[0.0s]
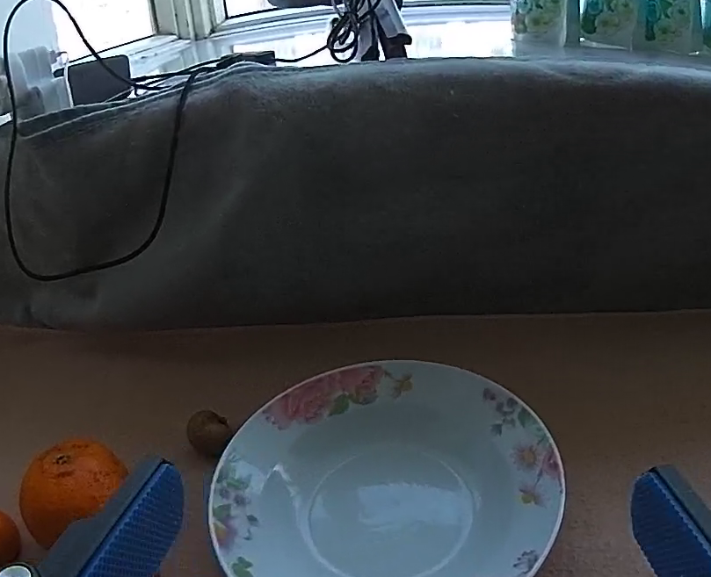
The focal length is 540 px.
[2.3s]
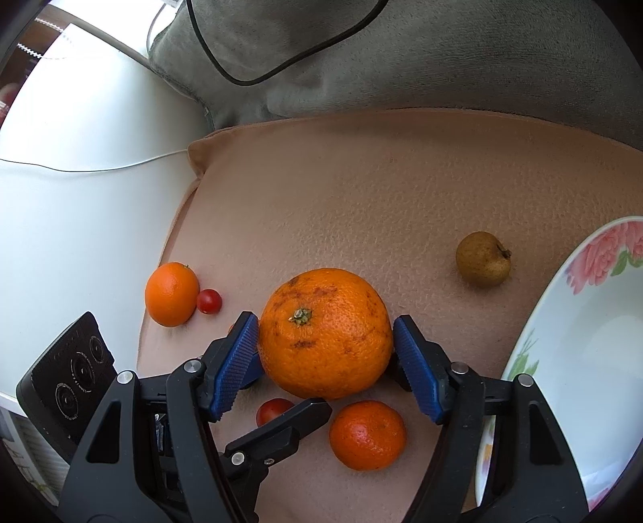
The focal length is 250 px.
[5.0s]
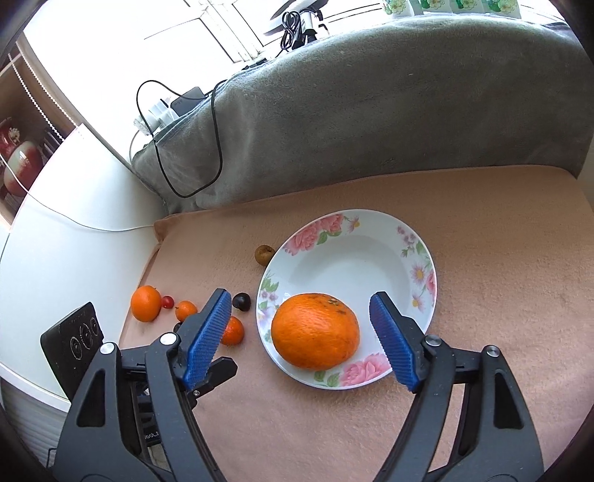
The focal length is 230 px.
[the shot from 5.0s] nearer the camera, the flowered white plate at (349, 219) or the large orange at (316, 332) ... the large orange
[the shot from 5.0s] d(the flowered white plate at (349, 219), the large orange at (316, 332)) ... 13 cm
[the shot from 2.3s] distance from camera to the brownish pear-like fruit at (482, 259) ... 10 cm
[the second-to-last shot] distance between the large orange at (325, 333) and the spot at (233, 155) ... 28 cm
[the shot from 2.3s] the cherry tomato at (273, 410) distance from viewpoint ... 13 cm
